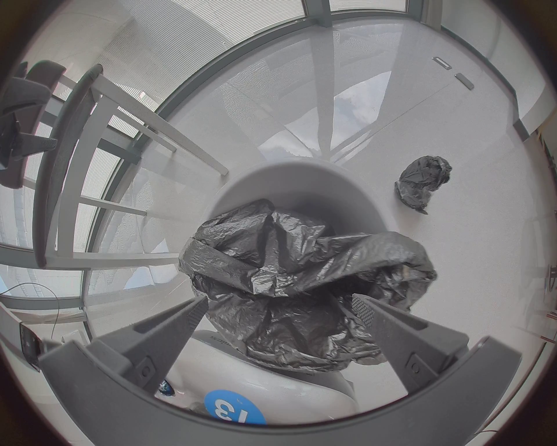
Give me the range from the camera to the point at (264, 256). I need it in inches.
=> 7.9
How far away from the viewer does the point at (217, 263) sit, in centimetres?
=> 16.6
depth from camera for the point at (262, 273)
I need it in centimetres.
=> 19.2
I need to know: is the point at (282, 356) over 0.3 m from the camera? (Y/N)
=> N.
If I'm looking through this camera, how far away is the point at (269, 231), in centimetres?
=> 19.5
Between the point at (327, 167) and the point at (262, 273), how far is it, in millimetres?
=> 149
